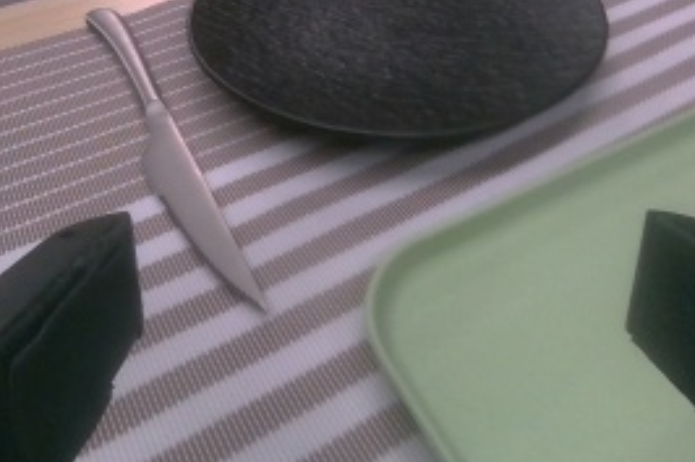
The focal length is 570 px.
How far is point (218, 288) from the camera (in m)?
0.204
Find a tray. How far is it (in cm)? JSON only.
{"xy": [612, 189], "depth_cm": 22.6}
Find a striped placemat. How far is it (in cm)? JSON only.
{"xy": [37, 150], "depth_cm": 25.6}
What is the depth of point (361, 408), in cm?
17.3
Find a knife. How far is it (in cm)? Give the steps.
Position in the image: (178, 184)
Edges: (148, 176), (189, 154)
Span in the image = sqrt((189 - 148)^2 + (176 - 154)^2) = 47 px
True span: about 2.0 cm
Depth = focal length * true span / span in the image = 570 * 2.0 / 47 = 24.3 cm
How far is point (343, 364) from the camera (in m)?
0.184
